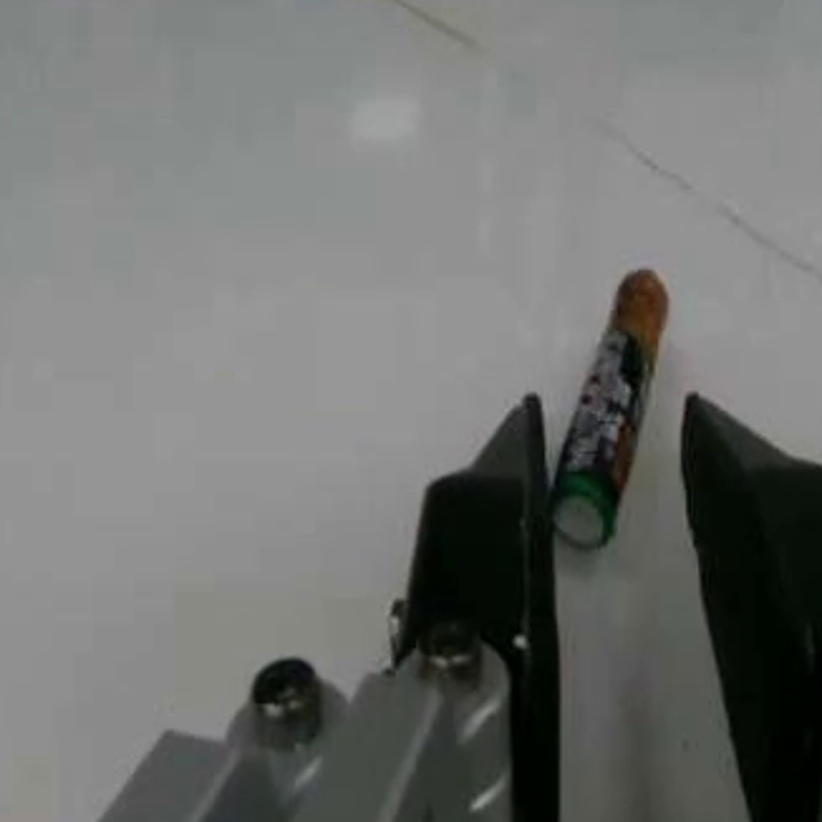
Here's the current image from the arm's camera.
| gripper opening for the small battery at x=611, y=407 | 0.4 inches. |
